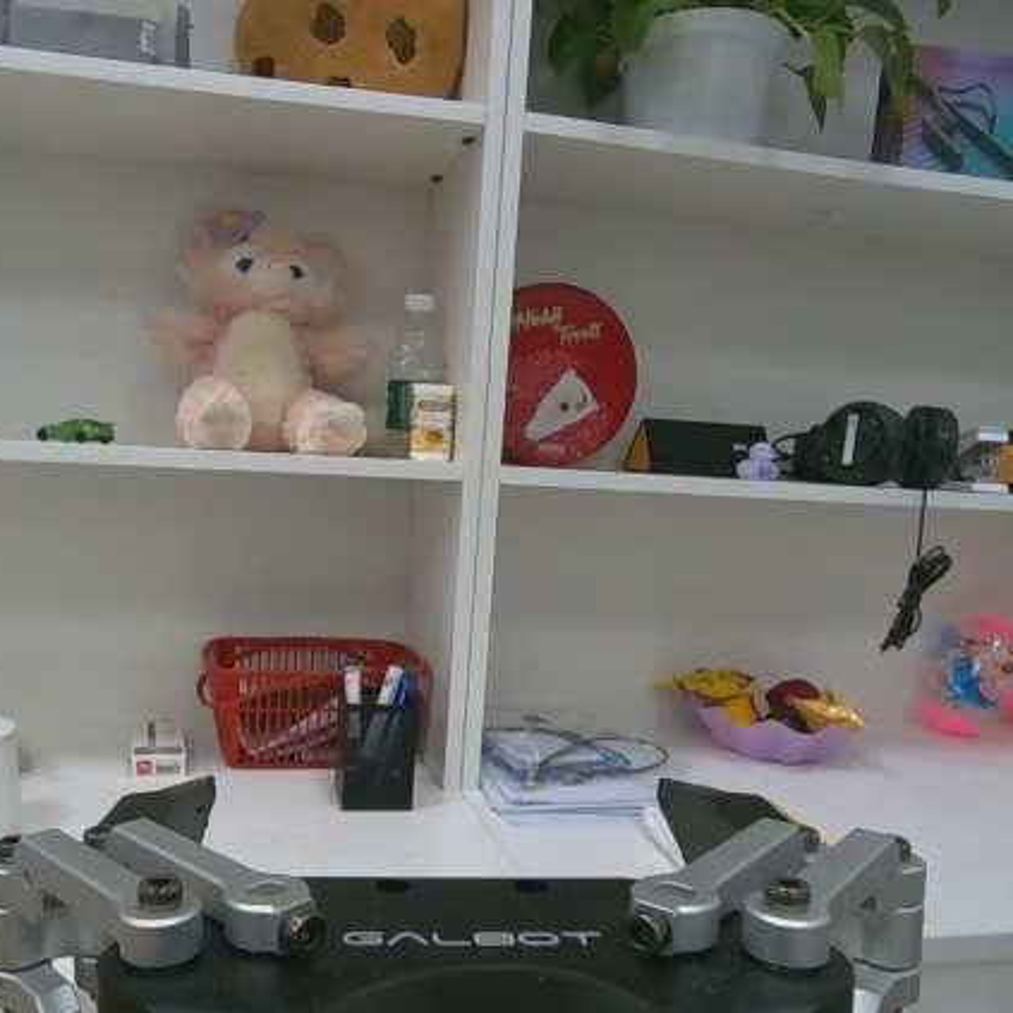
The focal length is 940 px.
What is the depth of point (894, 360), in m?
1.28
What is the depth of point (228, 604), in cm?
115.7
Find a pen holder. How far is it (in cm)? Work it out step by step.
Location: (374, 777)
Opposite edges: (373, 808), (380, 707)
Size in pixels = sqrt((380 - 373)^2 + (808 - 707)^2) = 101 px
Physical size ≈ 10.0 cm
Distance = focal length * physical size / size in pixels = 940 * 10.0 / 101 = 93.1 cm
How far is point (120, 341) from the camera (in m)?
1.09
